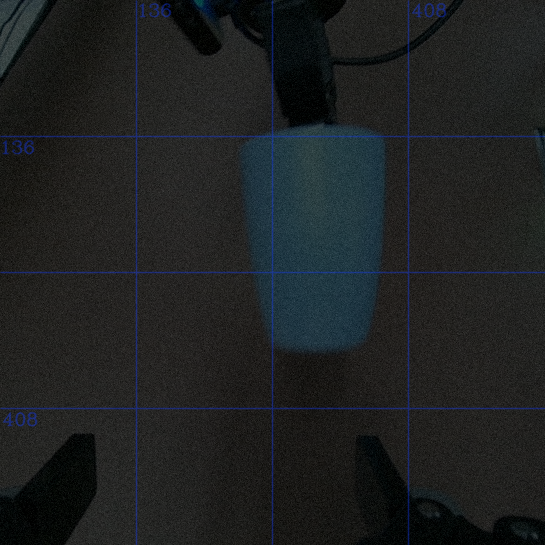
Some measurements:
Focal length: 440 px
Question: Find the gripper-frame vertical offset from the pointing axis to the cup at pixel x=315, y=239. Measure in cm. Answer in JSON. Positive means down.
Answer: {"down_cm": -7.6}

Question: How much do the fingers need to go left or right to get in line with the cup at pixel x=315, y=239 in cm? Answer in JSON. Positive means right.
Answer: {"right_cm": 4.6}

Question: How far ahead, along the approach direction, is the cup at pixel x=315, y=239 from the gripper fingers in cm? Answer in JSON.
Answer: {"result_cm": 11.2}

